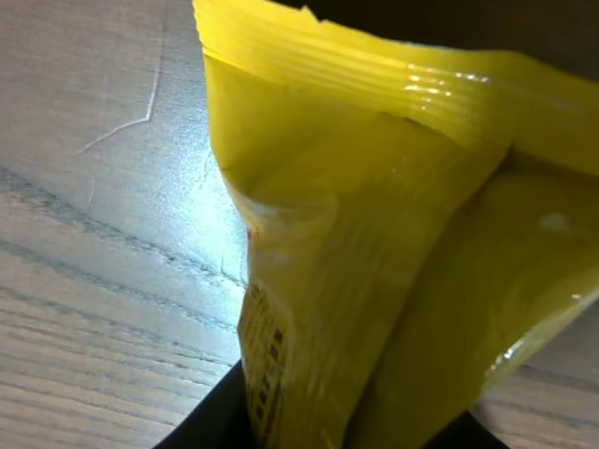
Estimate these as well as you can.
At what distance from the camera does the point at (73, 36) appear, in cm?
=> 7.8
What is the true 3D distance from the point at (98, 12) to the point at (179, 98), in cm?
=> 1.9
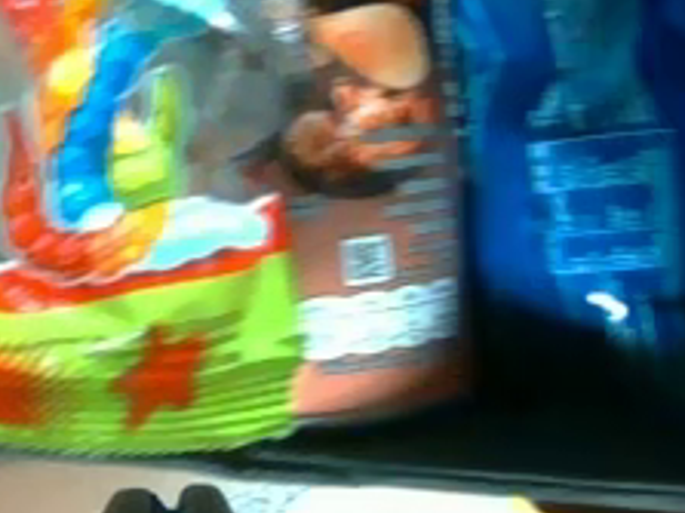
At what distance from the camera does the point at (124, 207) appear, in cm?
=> 16.0
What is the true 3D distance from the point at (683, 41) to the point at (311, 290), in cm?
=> 7.7
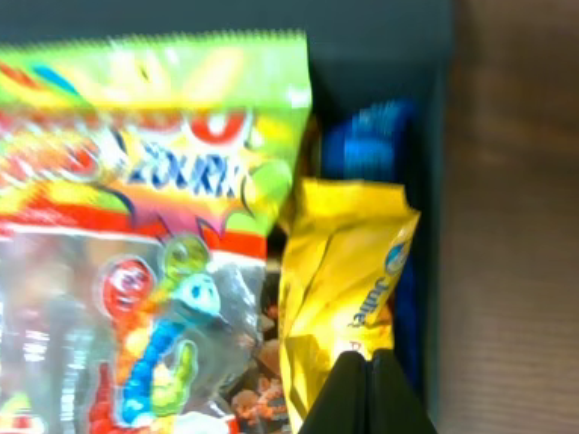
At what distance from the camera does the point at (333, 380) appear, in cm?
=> 8.1
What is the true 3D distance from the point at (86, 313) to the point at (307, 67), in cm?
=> 11.1
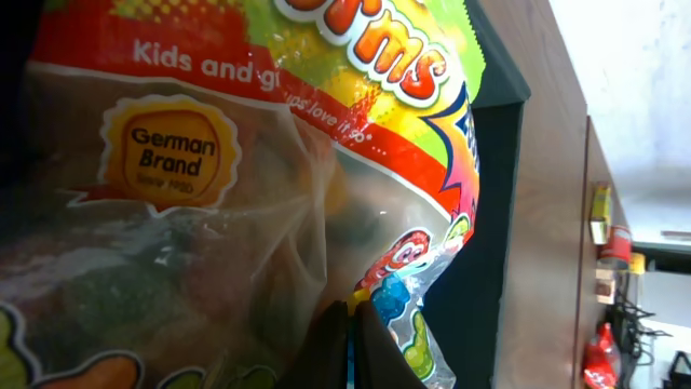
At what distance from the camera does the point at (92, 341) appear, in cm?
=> 6.8
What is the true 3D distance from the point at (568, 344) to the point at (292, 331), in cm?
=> 77.1
